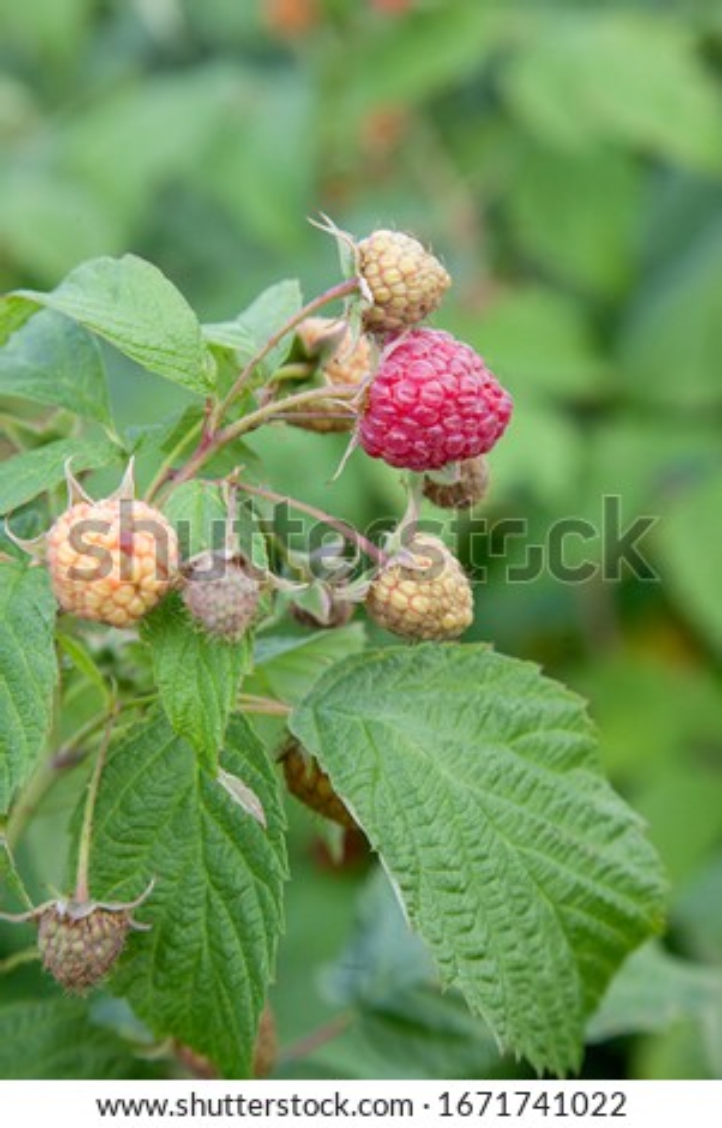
Do you know how wide the hairy stem near x=248, y=426 is? Reply in plain English.
To fit around the hairy stem near x=248, y=426, the fingers should spread 0.2 cm.

To grasp the ripe red raspberry near x=432, y=404, what opening width is needed? Reply in plain English.
The ripe red raspberry near x=432, y=404 is approximately 1.9 cm in width.

Looking at the unripe yellow raspberry near x=111, y=560, how wide is it? Reply in plain English.
A gripper closing on the unripe yellow raspberry near x=111, y=560 needs an opening of about 1.7 cm.

Find the distance between the unripe yellow raspberry near x=111, y=560 and the camera. Reply in plain English.
Measured from the camera, the unripe yellow raspberry near x=111, y=560 is 34.9 cm away.

